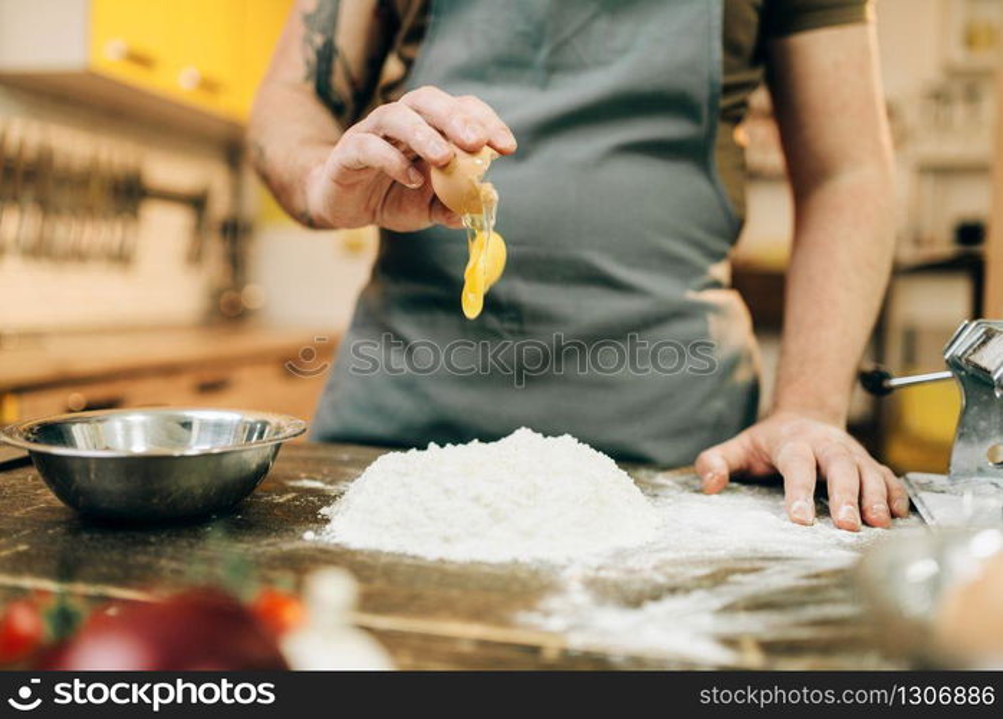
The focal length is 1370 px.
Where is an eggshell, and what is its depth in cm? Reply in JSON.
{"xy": [464, 181], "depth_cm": 102.5}
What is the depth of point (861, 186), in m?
1.343
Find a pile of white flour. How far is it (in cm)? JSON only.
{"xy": [495, 504], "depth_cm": 94.6}
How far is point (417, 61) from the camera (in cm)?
134.5
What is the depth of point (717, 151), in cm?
132.7
